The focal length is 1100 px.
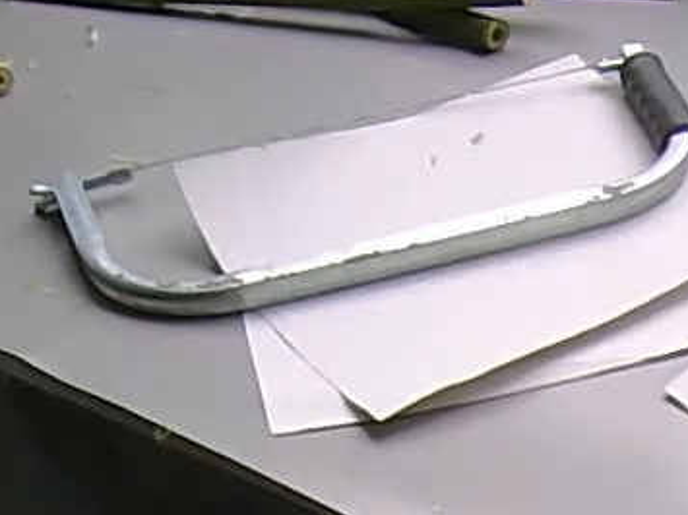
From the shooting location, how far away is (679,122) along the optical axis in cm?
59.3

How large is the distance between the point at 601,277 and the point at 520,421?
10.0cm

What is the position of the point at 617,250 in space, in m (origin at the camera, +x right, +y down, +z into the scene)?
(0.132, -0.003, 0.520)

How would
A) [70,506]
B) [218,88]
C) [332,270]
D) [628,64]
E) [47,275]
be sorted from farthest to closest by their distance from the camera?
[70,506] > [218,88] > [628,64] > [47,275] > [332,270]

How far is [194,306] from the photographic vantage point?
20.92 inches

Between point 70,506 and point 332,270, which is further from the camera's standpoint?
point 70,506

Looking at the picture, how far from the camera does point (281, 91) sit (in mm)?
739

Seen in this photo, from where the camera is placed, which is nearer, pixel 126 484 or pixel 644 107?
pixel 644 107

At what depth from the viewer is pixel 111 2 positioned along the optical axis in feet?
2.825

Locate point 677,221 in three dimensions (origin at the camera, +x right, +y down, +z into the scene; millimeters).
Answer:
(165, -18, 533)

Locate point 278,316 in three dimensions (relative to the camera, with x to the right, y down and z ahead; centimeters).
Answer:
(-3.1, 2.8, 51.9)

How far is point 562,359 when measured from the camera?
46.4 cm

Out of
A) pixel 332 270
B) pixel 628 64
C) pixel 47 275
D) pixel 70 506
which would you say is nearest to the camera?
pixel 332 270

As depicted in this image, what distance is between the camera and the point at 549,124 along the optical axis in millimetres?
640

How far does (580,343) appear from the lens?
471 mm

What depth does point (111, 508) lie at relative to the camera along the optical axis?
3.760 feet

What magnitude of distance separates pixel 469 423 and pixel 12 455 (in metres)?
0.709

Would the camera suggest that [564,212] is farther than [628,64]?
No

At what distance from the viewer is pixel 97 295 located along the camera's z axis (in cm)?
55.0

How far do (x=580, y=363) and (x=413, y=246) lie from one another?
0.108m

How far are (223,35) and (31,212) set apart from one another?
0.764ft

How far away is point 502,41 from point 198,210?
0.872ft

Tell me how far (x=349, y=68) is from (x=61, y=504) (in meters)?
0.586
